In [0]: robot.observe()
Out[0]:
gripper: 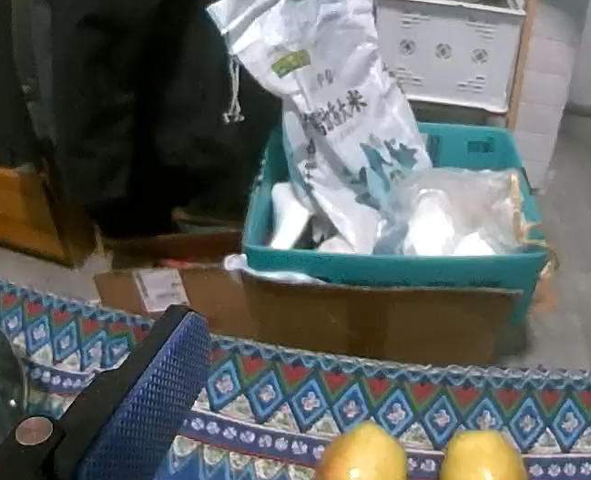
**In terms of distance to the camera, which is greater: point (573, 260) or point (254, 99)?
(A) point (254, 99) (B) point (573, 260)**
B

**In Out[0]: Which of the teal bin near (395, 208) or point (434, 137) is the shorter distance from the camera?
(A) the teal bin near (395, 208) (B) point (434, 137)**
A

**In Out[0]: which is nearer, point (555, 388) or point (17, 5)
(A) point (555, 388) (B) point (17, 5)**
A

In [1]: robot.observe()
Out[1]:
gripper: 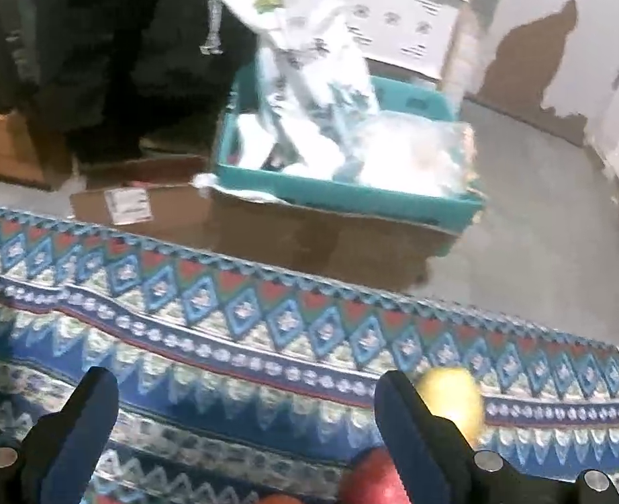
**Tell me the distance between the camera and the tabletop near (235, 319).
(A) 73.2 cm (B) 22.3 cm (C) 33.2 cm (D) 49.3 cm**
C

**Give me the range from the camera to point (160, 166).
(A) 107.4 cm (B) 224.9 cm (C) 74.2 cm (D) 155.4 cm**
C

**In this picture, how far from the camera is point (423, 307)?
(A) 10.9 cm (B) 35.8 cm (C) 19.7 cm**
B

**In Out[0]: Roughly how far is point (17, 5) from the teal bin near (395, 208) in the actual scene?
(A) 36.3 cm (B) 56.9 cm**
B

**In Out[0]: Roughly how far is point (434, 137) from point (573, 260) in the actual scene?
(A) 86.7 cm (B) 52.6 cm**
B

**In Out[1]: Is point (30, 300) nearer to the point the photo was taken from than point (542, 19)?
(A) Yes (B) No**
A

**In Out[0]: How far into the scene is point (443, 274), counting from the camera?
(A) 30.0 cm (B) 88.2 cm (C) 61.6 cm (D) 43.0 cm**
C

